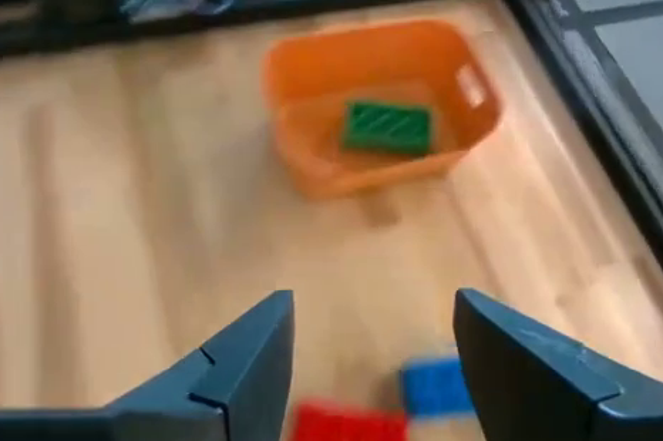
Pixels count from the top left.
6 cm wide hole, the orange tray near [315, 175] pass or not
(yes/no) No
What's farther from the viewpoint: the red block near [347, 434] or the orange tray near [315, 175]? The orange tray
What's the span of the orange tray near [315, 175] along its longest direction (cm)? 15.6 cm
